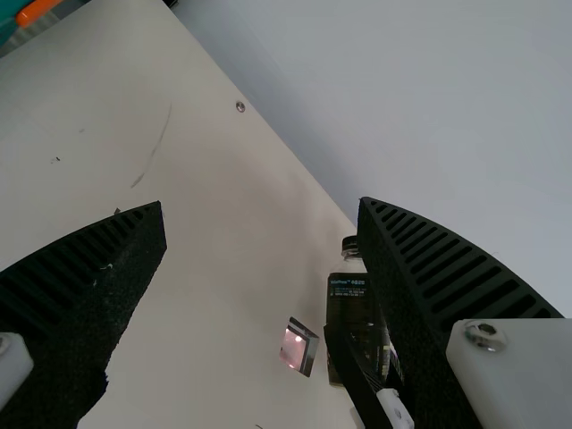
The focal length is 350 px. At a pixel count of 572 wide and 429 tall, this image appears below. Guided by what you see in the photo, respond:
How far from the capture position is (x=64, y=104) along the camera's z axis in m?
0.285

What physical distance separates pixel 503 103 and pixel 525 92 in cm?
2.4

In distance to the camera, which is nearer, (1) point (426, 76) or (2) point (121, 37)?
(2) point (121, 37)

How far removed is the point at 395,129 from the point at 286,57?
179 millimetres

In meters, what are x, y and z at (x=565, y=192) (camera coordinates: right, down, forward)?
(0.391, -0.023, 0.483)

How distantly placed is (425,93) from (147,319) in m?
0.408

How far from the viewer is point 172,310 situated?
0.315m

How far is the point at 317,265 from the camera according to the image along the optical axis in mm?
496

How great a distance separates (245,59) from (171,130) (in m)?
0.177

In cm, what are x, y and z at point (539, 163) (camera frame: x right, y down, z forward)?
(34.0, -6.2, 46.3)

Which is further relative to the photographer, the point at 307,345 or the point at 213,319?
the point at 307,345

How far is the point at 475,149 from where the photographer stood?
477 millimetres

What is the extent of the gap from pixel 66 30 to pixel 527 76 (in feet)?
1.561

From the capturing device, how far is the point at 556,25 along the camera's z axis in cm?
35.4

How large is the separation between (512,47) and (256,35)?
29.7cm

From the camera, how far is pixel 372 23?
0.396m

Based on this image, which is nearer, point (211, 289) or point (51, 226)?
point (51, 226)

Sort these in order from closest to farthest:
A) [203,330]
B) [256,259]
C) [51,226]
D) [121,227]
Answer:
[121,227] < [51,226] < [203,330] < [256,259]

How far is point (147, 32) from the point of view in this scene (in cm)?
36.5

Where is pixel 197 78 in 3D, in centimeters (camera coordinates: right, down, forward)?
(-10.3, -15.2, 40.3)

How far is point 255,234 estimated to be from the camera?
416 mm

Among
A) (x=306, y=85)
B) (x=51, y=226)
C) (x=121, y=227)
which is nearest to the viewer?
(x=121, y=227)

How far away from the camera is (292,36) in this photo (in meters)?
0.430
